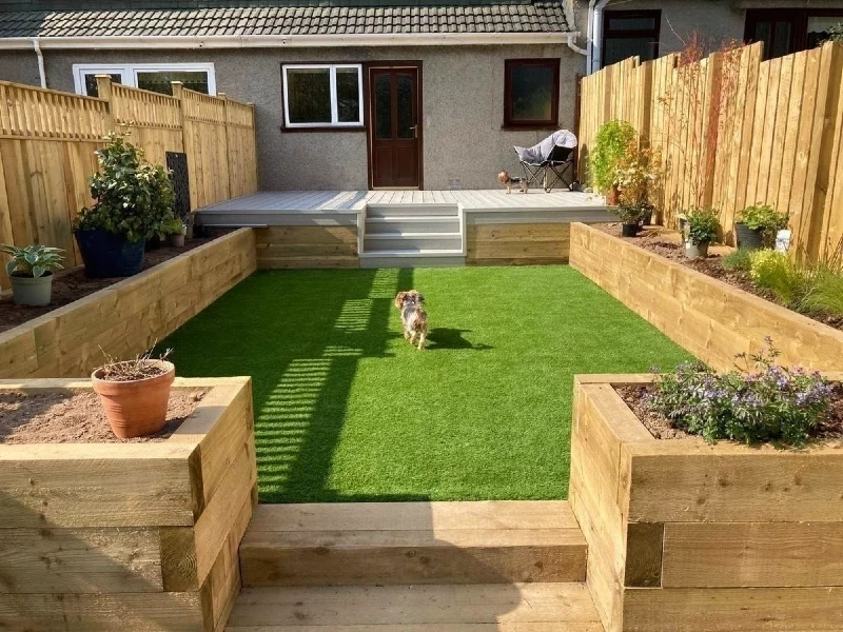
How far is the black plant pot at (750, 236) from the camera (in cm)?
554.7
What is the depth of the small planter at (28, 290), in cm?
444.1
